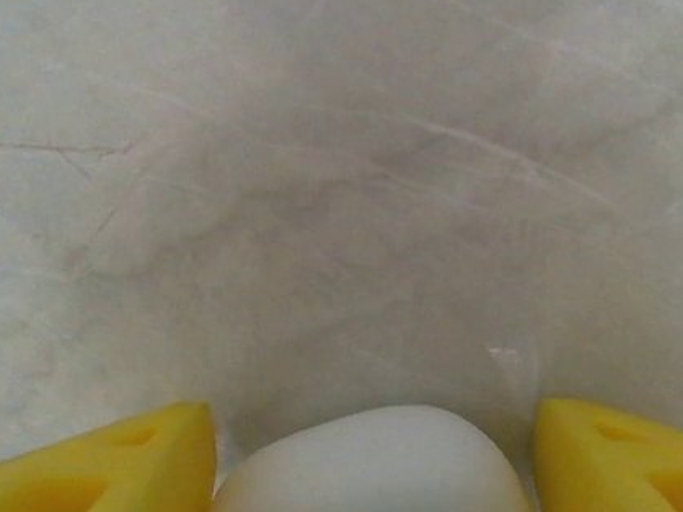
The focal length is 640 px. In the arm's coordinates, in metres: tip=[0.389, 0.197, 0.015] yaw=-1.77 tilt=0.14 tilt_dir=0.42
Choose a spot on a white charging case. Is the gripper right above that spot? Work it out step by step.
White charging case: pixel (372, 509)
Spot straight below the gripper: (374, 434)
Offset right in the image ~ 0.001 m
Offset up in the image ~ 0.001 m
Image right, in the arm's axes = (cos(yaw), sin(yaw)) = (cos(-1.77), sin(-1.77)) = (-0.198, -0.980)
Image up, in the arm's axes = (-sin(yaw), cos(yaw)) = (0.980, -0.198)
Move = offset right * image right + offset up * image up = 0.001 * (-0.198, -0.980) + 0.001 * (0.980, -0.198) = (0.001, -0.001) m
Goal = tip + move = (0.389, 0.197) + (0.001, -0.001) = (0.390, 0.196) m
Distance to move = sqrt(0.001**2 + (-0.001)**2) = 0.001 m
Lined up (within 0.02 m)? 0.001 < 0.02, so yes
